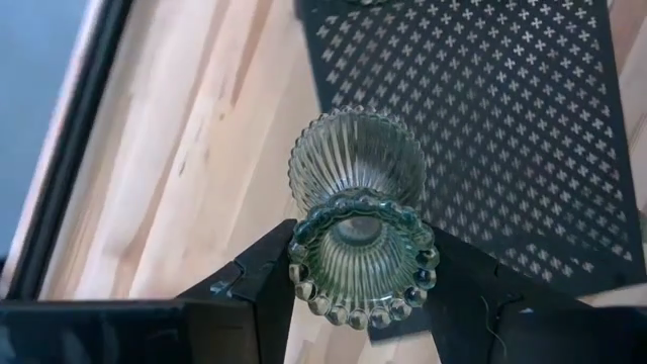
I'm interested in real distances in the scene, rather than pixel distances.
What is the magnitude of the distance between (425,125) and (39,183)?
1.288ft

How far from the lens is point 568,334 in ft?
0.147

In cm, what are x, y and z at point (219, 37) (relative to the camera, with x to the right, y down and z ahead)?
(-11.2, -15.6, 34.5)

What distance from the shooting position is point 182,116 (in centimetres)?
35.1

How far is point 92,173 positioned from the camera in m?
0.352

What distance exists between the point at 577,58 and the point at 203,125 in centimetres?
33.3

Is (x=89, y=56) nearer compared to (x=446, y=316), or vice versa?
(x=446, y=316)

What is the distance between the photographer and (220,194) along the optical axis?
36.0cm

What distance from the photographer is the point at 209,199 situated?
0.360 metres

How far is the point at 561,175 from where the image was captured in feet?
0.763

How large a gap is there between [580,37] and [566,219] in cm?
12.8

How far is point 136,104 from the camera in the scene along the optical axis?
347mm

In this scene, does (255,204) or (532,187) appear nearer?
(532,187)

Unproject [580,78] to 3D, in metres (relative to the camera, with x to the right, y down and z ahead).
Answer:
(0.178, -0.075, 0.227)

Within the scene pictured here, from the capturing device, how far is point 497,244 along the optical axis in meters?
0.235

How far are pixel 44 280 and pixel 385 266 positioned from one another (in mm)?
433

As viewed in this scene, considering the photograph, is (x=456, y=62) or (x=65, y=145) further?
(x=65, y=145)

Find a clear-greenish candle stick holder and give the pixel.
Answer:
(356, 161)
